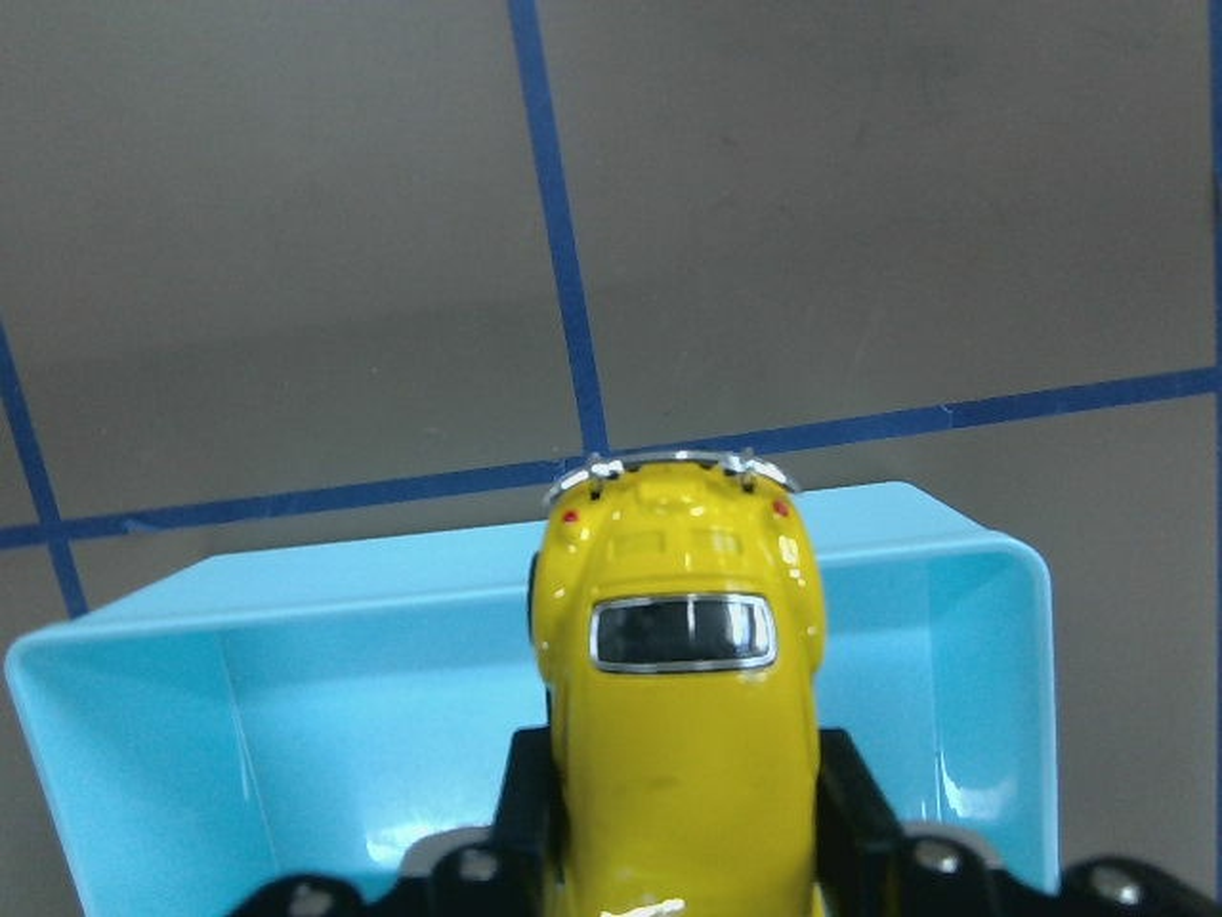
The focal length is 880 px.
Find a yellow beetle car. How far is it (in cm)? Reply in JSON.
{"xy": [676, 593], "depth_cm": 13.0}
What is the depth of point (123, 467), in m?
0.370
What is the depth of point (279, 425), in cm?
36.0
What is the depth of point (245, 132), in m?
0.336
